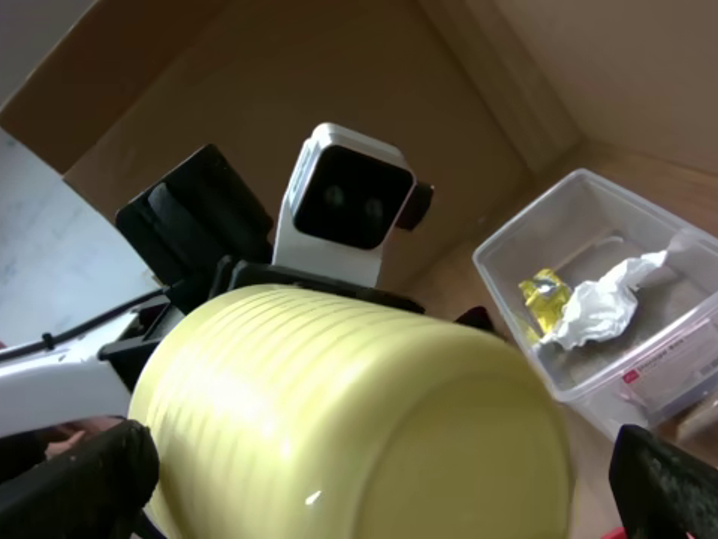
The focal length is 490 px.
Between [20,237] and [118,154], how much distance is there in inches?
62.97

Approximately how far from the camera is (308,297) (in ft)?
0.41

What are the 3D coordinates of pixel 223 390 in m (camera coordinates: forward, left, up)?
(0.096, 0.026, -0.024)

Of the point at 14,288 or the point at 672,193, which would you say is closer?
the point at 672,193

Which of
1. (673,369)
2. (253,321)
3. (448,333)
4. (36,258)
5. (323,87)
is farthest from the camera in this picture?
(36,258)

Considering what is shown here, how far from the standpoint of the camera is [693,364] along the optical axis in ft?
1.23

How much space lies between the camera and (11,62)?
1.90 m

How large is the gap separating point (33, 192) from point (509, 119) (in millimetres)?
2019

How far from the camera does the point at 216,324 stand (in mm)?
118

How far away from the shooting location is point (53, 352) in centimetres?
32.7

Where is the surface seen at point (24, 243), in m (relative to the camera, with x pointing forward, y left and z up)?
(2.121, 1.427, 0.112)

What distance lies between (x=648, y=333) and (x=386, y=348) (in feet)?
1.64

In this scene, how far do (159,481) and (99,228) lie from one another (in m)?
2.29

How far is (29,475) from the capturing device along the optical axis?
7.1 cm

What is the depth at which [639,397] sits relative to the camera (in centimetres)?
38.8

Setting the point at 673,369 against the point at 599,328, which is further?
the point at 599,328

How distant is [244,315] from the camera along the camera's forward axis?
0.381ft

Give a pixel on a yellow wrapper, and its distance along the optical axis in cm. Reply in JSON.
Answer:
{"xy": [549, 292], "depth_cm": 55.3}
